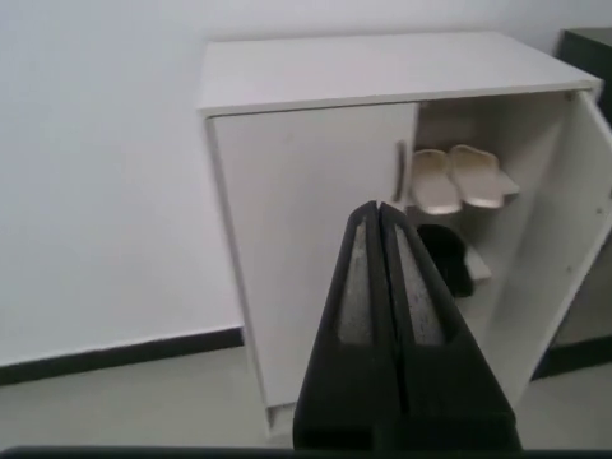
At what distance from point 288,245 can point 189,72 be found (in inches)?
12.04

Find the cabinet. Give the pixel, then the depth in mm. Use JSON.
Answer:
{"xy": [306, 191], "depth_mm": 475}

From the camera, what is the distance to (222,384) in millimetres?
918

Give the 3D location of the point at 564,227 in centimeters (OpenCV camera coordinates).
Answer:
(35.4, -0.3, 54.4)

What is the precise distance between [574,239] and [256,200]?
418 millimetres

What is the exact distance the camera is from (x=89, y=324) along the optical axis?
877 mm

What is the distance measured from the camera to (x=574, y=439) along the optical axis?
31.78 inches

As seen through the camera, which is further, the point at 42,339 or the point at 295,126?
the point at 42,339

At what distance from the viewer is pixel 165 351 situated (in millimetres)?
944

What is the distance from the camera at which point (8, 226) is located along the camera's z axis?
0.72 metres

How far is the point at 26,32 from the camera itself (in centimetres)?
57.1

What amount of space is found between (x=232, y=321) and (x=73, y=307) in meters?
0.30

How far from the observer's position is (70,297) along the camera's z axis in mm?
830

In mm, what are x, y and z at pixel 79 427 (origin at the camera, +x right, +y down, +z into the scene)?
(-448, 395, 869)

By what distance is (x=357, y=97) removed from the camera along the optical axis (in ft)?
1.36

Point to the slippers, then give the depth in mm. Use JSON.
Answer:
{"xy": [460, 179], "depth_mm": 611}

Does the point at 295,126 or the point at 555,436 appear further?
the point at 555,436

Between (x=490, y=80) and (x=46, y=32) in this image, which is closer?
(x=490, y=80)

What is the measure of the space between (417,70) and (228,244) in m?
0.29
